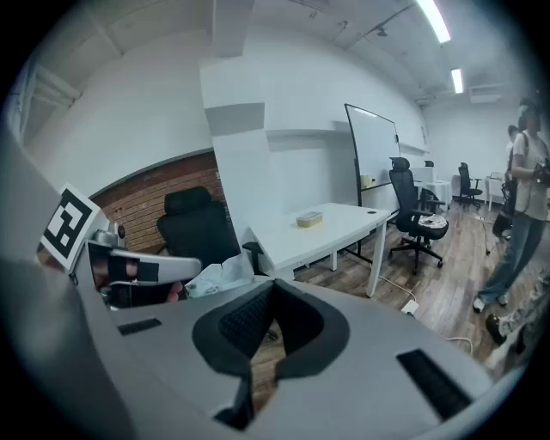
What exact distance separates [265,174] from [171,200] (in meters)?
0.70

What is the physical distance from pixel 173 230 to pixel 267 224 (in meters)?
0.66

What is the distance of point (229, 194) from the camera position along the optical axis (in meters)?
0.90

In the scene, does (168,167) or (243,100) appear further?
(168,167)

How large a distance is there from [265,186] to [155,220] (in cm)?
101.7

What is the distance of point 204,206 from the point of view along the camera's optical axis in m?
0.91

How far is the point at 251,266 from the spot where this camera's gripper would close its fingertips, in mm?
848

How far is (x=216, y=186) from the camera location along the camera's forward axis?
103.0 centimetres

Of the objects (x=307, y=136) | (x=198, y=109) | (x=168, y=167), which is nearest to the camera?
(x=198, y=109)

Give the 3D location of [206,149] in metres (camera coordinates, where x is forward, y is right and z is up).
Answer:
(0.860, -0.528, 0.526)

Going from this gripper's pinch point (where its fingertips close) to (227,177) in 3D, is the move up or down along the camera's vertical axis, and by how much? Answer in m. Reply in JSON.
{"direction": "up", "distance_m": 0.346}

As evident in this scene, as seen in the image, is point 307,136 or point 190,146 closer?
point 190,146

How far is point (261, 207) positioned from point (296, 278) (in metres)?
0.86

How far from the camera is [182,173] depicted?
916 millimetres

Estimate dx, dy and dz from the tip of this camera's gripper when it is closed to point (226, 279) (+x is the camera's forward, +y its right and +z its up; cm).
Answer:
(61.2, -29.1, -32.1)

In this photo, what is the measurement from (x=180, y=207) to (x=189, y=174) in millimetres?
331

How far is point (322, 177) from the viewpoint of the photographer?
1.31 meters

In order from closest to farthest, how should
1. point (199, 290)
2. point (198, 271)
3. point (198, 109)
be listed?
1. point (198, 271)
2. point (199, 290)
3. point (198, 109)

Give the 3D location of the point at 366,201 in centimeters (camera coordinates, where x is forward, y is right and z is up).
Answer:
(160.4, 128.8, 23.8)

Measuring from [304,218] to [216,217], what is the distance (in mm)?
651

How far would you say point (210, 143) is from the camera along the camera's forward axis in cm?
83.6

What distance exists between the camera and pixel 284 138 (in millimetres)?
1116

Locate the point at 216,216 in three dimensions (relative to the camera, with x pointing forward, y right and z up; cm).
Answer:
(93.5, -44.4, 1.0)

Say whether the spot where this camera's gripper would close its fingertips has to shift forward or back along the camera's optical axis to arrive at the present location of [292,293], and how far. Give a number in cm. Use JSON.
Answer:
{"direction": "back", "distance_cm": 2.5}

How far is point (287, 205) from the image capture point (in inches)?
49.13

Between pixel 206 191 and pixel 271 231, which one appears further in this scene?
pixel 206 191

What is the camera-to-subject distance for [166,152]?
0.73 m
